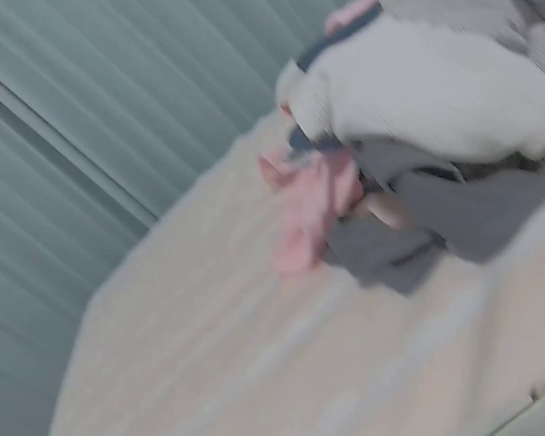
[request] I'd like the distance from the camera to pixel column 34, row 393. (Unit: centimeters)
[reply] 116.6
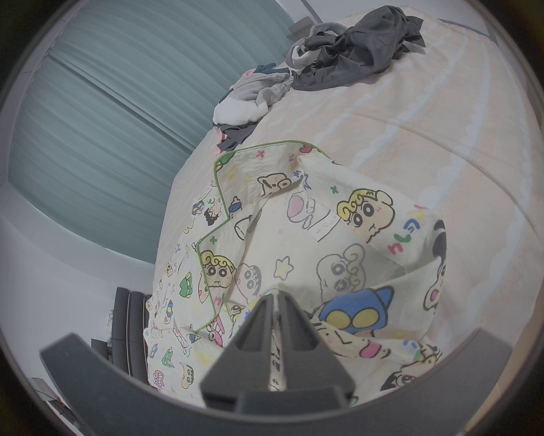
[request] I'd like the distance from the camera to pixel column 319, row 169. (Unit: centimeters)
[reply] 12.7
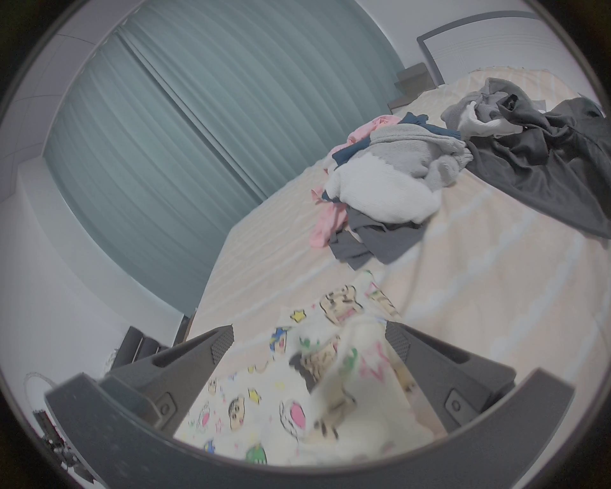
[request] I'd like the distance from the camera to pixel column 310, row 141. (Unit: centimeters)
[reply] 108.8
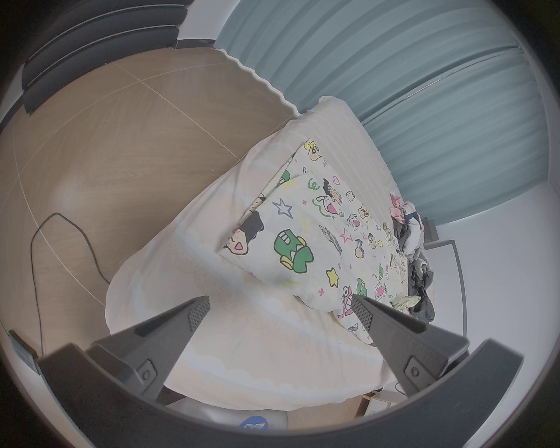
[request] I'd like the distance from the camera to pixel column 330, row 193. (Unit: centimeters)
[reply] 27.7
